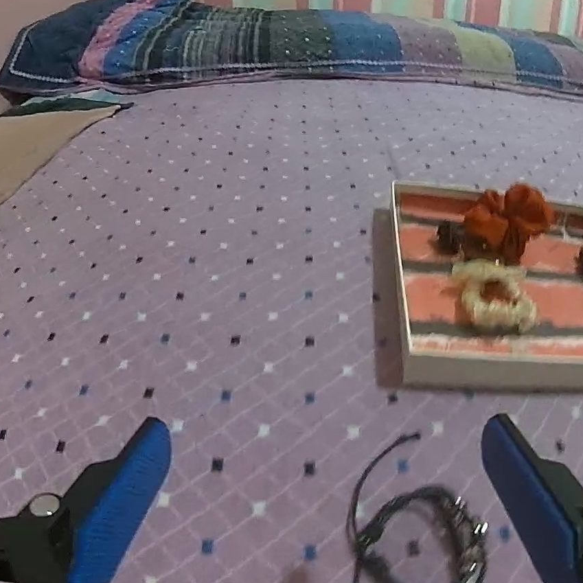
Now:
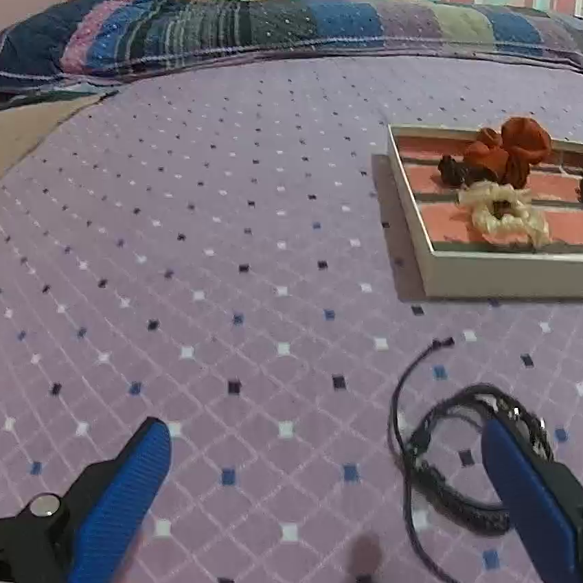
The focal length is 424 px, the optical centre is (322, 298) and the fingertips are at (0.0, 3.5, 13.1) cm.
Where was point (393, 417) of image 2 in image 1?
[353, 507]
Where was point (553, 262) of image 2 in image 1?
[533, 357]
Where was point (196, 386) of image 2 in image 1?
[184, 461]
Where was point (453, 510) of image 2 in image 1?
out of view
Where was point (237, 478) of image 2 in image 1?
[215, 548]
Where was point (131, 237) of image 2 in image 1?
[133, 289]
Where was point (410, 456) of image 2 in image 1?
[363, 544]
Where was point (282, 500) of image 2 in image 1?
[250, 571]
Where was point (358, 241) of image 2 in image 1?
[346, 316]
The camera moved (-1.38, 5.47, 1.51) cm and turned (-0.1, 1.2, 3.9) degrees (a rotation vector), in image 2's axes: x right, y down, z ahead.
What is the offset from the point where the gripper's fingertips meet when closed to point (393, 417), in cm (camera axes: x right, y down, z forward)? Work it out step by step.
Match in image 1: (353, 507)
Lens distortion: too large to triangulate
Depth by eye ≈ 19.6 cm
Right of the camera ≈ 3.4 cm
Down from the camera ≈ 5.7 cm
From the fingertips = (right, down, depth) - fingertips = (3.4, 5.7, 19.6) - (0.0, 3.5, 13.1) = (3.4, 2.2, 6.5) cm
Would closing now pinch that exact spot? no
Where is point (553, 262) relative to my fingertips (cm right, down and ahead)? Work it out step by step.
Match in image 1: (533, 357)
Lens distortion: too large to triangulate
Depth by eye ≈ 23.9 cm
Right of the camera ≈ 14.6 cm
Down from the camera ≈ -2.3 cm
From the fingertips = (right, down, depth) - fingertips = (14.6, -2.3, 23.9) - (0.0, 3.5, 13.1) = (14.6, -5.8, 10.8) cm
Would closing now pinch that exact spot? no
